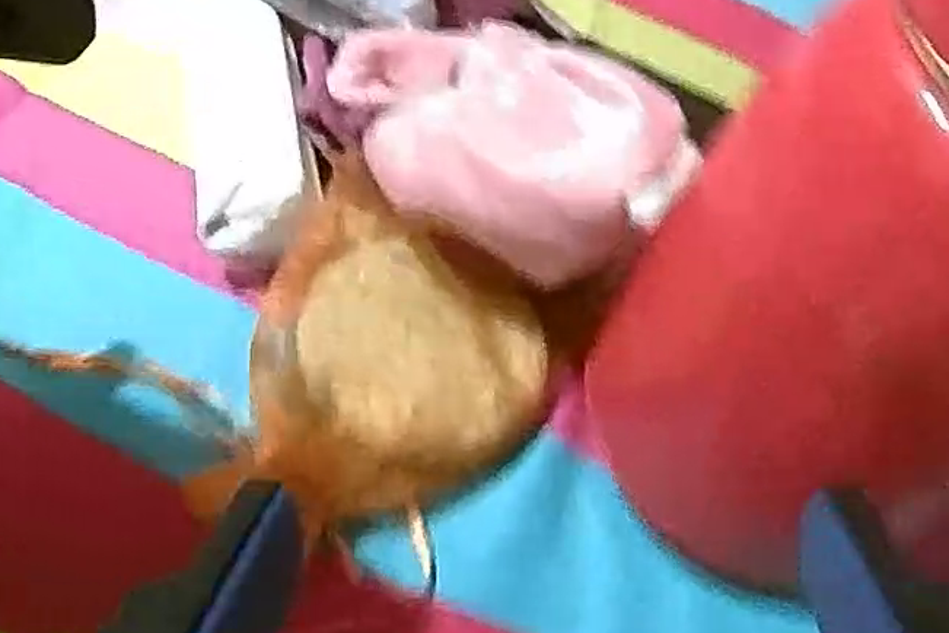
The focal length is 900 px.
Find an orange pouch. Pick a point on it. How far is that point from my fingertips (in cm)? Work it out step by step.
Where the fingertips would meet: pixel (559, 503), depth ~ 12.9 cm
Orange pouch: pixel (392, 368), depth ~ 26.3 cm
Ahead = object depth - fingertip depth = 26.3 - 12.9 = 13.4 cm
Right of the fingertips ~ -4.8 cm
Down from the fingertips ~ -0.3 cm
Straight-line distance = sqrt(ahead**2 + right**2 + down**2) = sqrt(13.4**2 + (-4.8)**2 + (-0.3)**2) = 14.2 cm
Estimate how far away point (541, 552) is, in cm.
26.1
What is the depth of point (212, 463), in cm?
24.8
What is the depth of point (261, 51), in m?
0.314
